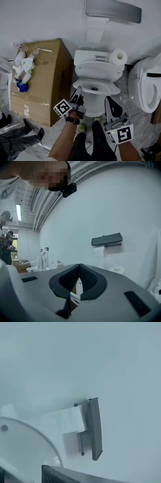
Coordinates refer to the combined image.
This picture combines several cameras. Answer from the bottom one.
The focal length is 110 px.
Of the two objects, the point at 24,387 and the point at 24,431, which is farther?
the point at 24,387

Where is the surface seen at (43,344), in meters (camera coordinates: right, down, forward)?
(-0.131, -0.248, 0.420)

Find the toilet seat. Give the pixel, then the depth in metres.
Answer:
(16,441), 0.178 metres

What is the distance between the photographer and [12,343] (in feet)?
1.202

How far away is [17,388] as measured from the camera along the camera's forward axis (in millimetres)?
394

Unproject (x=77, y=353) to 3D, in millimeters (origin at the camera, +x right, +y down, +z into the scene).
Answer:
(-1, -212, 479)

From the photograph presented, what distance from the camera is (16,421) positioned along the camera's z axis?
0.594ft

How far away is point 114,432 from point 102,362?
348 millimetres

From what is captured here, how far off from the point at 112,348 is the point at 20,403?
501mm

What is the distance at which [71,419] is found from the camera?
43.8 centimetres

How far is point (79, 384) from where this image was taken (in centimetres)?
49.7

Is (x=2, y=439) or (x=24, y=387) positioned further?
(x=24, y=387)

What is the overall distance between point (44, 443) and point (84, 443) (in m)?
0.367

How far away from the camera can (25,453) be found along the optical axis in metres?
0.185

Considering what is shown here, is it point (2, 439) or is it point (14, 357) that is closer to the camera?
point (2, 439)

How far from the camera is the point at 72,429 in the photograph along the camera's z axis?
444 millimetres

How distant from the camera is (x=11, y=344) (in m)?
0.364

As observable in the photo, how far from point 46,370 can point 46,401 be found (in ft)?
0.417
